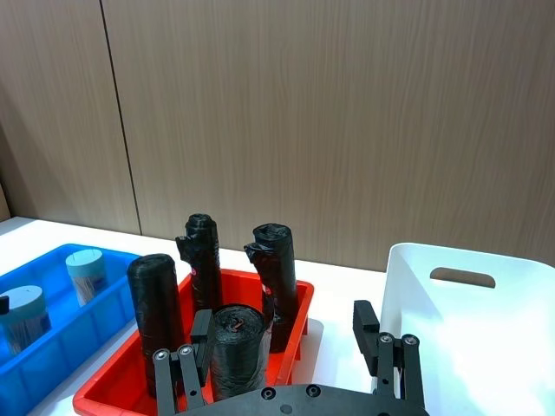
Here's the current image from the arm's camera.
### What is the direct line distance between the spot at <135, 308> and the spot at <467, 92>?
1: 50.7 centimetres 2: 90.4 centimetres 3: 28.5 centimetres 4: 16.0 centimetres
1

### ok so the spot at <29, 71> and the spot at <135, 308>, which one is further away from the camera in this shot
1: the spot at <29, 71> 2: the spot at <135, 308>
1

### Quick one: depth of the spot at <26, 372>?
1: 9.0 centimetres 2: 34.5 centimetres 3: 17.7 centimetres
2

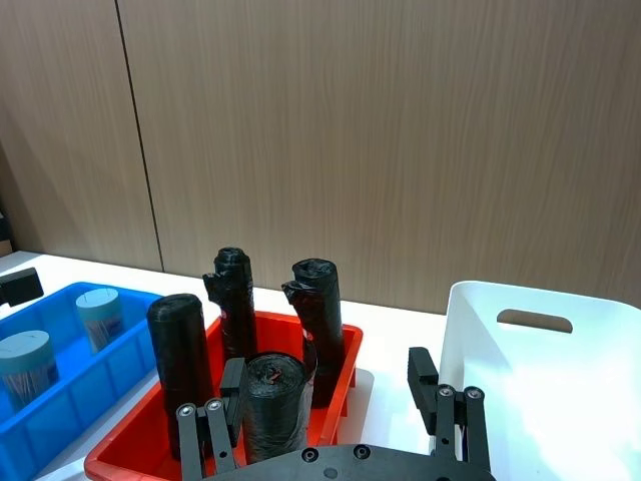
### What is the direct line distance between the spot at <388, 183> and the spot at <447, 108>?
1: 19.4 centimetres 2: 12.7 centimetres
2

### ok so the spot at <428, 109> and the spot at <239, 386>, which one is further away from the camera in this shot
1: the spot at <239, 386> 2: the spot at <428, 109>
2

### Quick one: depth of the spot at <157, 425>?
1: 21.3 centimetres 2: 7.3 centimetres 3: 12.4 centimetres 4: 36.4 centimetres
4

